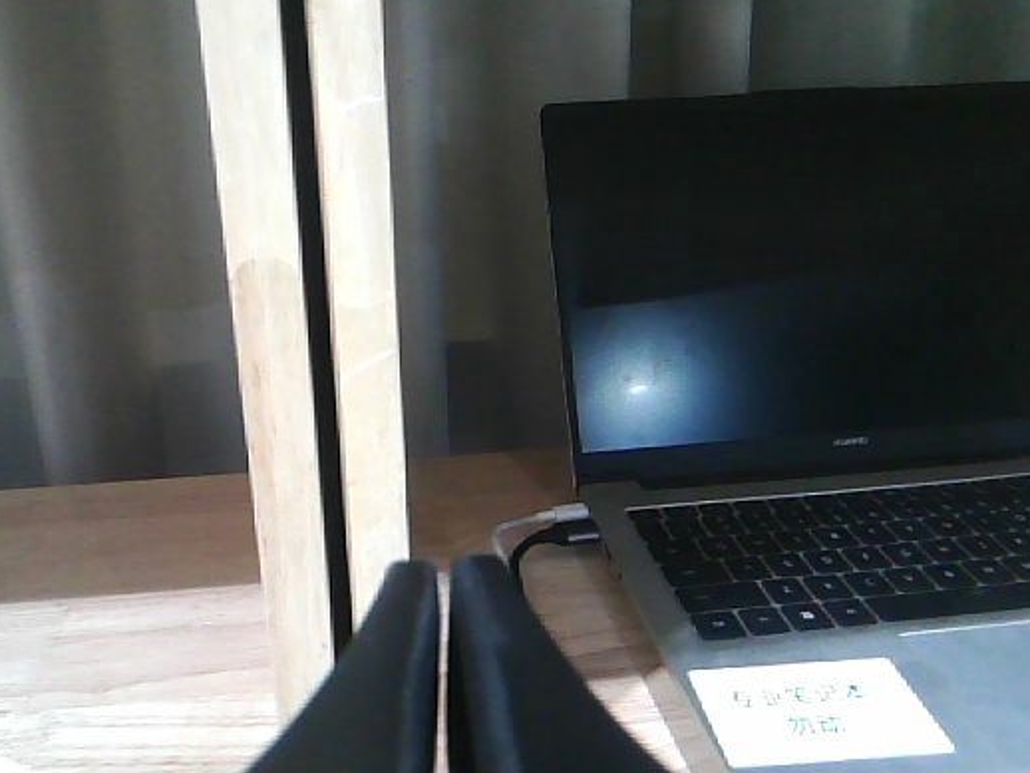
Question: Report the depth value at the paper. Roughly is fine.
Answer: 36cm.

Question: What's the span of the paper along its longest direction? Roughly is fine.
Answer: 8cm.

